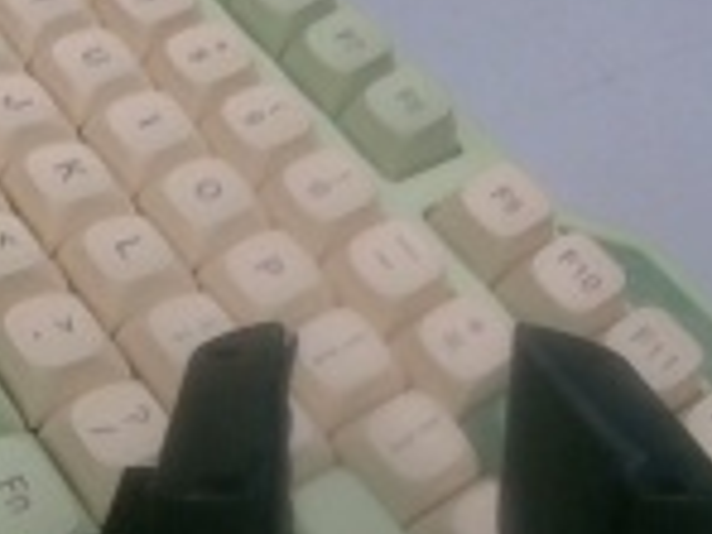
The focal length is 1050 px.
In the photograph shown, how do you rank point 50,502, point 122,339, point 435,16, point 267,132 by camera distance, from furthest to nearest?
point 435,16
point 267,132
point 122,339
point 50,502

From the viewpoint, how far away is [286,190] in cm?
18.5

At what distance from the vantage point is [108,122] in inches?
7.40

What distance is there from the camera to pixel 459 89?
282mm

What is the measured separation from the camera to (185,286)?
6.72 inches

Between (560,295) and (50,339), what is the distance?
3.38 inches

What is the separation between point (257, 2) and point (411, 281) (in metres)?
0.07

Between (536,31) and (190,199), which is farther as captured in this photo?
(536,31)

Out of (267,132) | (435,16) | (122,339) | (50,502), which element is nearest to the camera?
(50,502)

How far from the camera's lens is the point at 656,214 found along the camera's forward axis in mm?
272

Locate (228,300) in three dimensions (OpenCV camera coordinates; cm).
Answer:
(-2.1, 0.6, 17.3)

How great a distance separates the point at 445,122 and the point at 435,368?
57mm

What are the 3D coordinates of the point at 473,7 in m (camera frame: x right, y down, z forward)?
(0.033, -0.074, 0.312)

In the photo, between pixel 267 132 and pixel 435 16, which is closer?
pixel 267 132

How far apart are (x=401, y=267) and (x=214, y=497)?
0.352ft

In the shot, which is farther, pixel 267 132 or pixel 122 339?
pixel 267 132

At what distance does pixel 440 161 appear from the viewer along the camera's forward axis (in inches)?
8.22

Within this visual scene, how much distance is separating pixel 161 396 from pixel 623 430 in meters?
0.09

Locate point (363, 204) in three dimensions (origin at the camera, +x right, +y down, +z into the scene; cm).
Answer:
(0.1, -1.1, 18.6)

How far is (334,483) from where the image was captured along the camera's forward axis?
15.0 centimetres

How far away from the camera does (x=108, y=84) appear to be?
7.63 inches

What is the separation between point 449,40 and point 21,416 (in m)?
0.18

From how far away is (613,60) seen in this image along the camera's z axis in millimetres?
315
